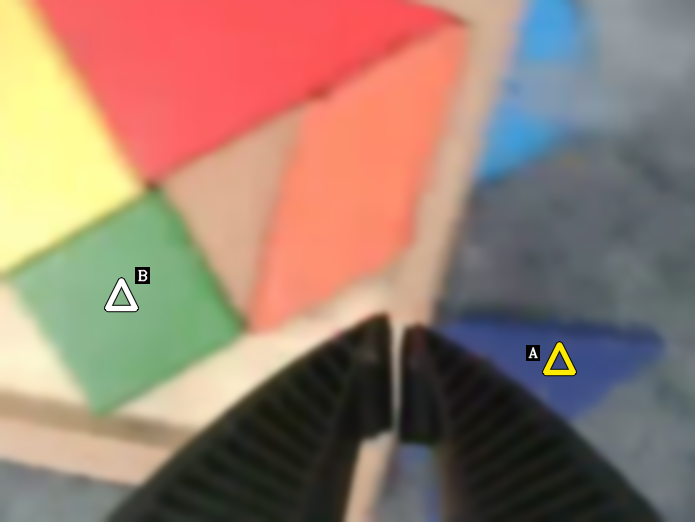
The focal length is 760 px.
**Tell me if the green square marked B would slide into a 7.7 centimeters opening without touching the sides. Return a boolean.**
true

